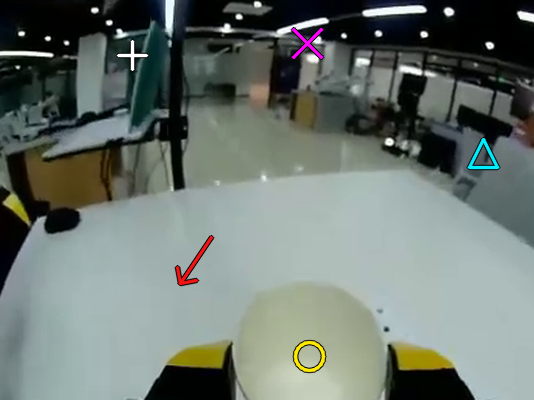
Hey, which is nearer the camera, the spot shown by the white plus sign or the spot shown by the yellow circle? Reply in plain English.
The spot shown by the yellow circle is closest.

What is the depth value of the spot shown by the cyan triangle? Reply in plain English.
1.84 meters from the camera.

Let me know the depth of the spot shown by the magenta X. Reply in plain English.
About 5.61 meters from the camera.

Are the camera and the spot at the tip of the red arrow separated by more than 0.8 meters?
no

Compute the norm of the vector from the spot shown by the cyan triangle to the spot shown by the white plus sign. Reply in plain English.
My estimate is 6.80 meters.

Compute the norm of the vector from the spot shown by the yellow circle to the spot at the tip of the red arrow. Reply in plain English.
About 0.30 meters.

